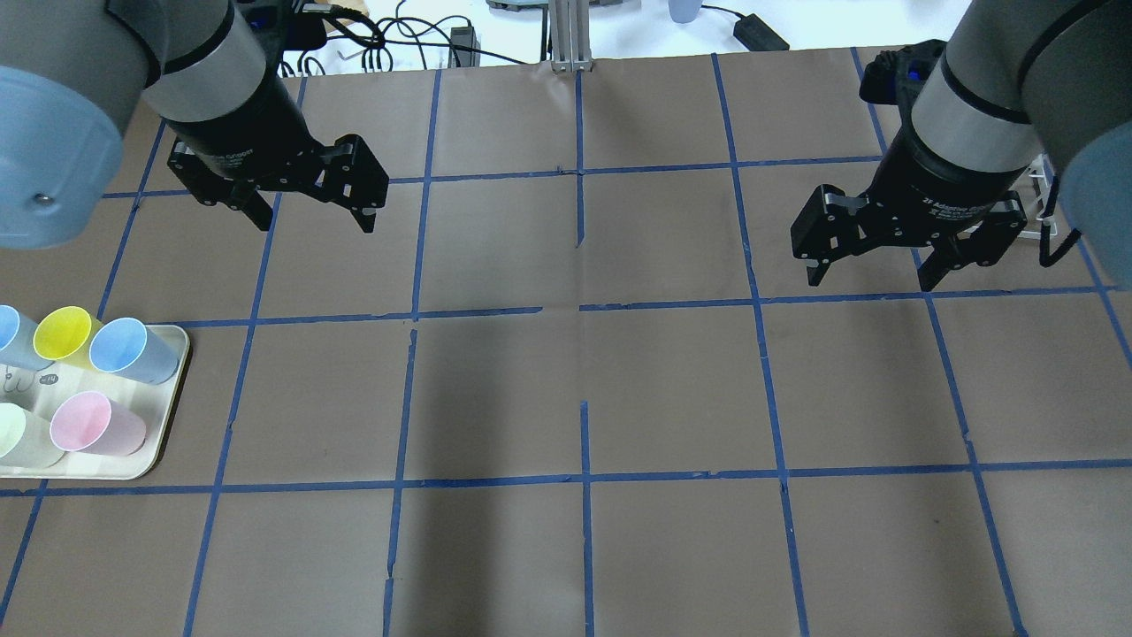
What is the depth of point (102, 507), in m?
0.80
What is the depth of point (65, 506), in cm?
80.5
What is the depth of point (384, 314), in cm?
89.9
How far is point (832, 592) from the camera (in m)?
0.72
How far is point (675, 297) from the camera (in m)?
0.88
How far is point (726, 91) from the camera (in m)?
1.03
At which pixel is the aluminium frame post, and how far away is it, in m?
(570, 19), 0.973 m
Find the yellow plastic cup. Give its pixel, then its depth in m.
(64, 333), 0.858 m
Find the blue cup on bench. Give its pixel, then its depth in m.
(683, 11), 1.190 m
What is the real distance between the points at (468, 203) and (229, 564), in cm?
59.0
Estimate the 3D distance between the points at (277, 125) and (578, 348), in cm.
52.8
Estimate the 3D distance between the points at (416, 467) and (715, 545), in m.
0.39
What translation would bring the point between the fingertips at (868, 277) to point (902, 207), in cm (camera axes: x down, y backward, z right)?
-3.7, 12.3, -3.7
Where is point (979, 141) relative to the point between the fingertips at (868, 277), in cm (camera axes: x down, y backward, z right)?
-6.2, 18.7, -2.9
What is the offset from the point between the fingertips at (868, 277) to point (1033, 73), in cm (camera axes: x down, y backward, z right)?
-7.1, 25.8, -5.3
